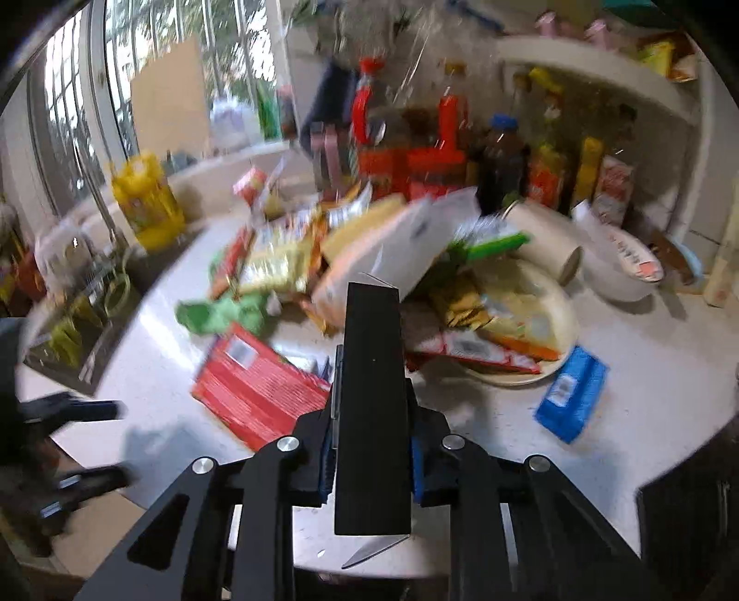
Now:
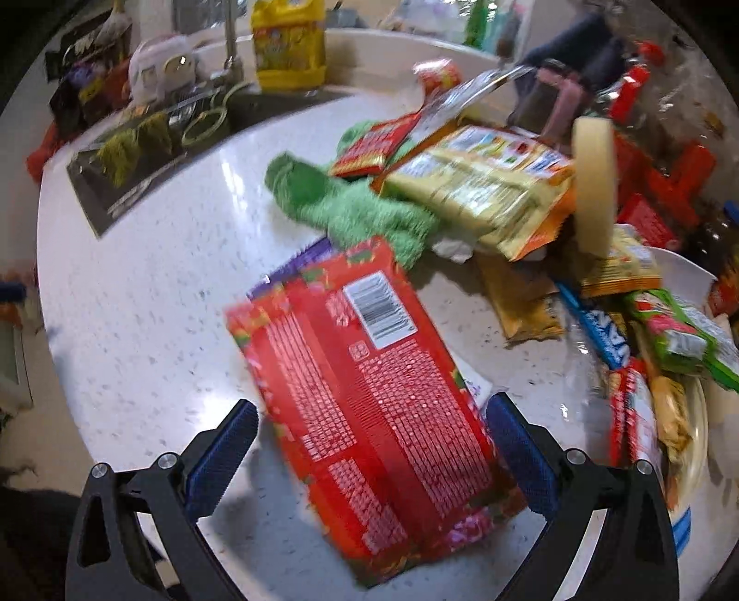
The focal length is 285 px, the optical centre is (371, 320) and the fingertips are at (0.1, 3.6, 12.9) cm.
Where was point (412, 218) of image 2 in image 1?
[249, 304]
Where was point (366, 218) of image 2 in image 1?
[230, 317]
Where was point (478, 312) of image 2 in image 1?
[306, 329]
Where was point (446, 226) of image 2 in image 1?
[267, 297]
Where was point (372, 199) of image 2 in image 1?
[231, 304]
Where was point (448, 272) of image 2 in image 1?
[285, 319]
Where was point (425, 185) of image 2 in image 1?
[249, 283]
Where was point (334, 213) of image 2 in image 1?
[217, 322]
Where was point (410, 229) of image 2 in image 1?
[251, 310]
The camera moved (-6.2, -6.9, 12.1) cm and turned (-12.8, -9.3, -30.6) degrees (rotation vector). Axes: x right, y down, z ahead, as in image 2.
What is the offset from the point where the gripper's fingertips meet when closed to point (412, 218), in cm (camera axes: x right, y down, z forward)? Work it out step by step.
Same point in image 1: (249, 304)
Lens distortion: too large to triangulate
Estimated depth ≈ 13.9 cm
Right of the camera ≈ 2.1 cm
Down from the camera ≈ -5.2 cm
From the fingertips = (right, down, depth) - fingertips = (2.1, -5.2, 13.9) - (0.1, 3.6, 12.9) = (2.0, -8.8, 1.0) cm
If I closed now, would that point be between the fingertips? no
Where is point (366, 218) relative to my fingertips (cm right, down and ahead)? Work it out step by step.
Same point in image 1: (230, 317)
Lens distortion: too large to triangulate
Estimated depth ≈ 14.6 cm
Right of the camera ≈ -0.3 cm
Down from the camera ≈ -5.5 cm
From the fingertips = (right, down, depth) - fingertips = (-0.3, -5.5, 14.6) - (0.1, 3.6, 12.9) = (-0.4, -9.1, 1.7) cm
If I closed now, would that point be between the fingertips? no
